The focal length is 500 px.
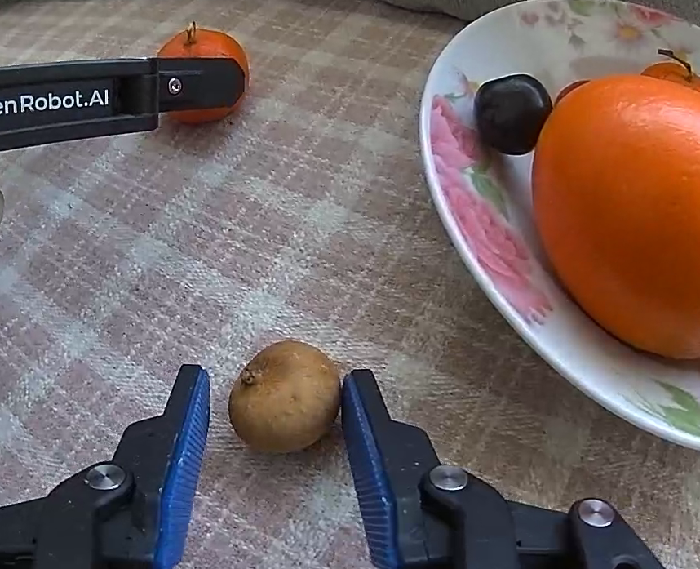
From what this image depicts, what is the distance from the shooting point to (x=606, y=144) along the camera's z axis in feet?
0.33

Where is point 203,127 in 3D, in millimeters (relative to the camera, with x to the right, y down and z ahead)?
(-59, -65, 193)

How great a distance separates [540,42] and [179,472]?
186mm

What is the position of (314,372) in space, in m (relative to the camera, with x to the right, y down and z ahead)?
(-0.008, 0.021, 0.116)

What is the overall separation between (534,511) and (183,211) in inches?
5.80

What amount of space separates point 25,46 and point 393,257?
0.935ft

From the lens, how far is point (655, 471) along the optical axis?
11.7 centimetres

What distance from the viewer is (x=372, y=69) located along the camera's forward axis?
203 millimetres

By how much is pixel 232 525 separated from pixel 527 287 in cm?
9.5

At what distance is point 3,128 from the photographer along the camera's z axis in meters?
0.09

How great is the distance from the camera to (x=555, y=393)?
132 mm

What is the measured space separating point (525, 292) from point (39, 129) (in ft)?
0.40

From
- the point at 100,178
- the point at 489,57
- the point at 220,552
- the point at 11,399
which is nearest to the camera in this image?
the point at 220,552

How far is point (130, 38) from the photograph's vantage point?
23.5cm

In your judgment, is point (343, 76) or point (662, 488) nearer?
point (662, 488)

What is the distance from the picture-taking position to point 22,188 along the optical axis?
0.610 ft

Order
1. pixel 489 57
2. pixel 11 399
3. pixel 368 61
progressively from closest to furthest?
pixel 11 399 → pixel 489 57 → pixel 368 61

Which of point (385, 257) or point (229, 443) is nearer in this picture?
point (229, 443)

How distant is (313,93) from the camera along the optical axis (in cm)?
19.8

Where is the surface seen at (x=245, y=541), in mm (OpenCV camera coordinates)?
(-24, 66, 115)

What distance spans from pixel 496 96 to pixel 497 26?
0.05 m

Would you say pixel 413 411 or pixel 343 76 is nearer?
pixel 413 411

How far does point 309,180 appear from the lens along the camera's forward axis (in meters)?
0.17
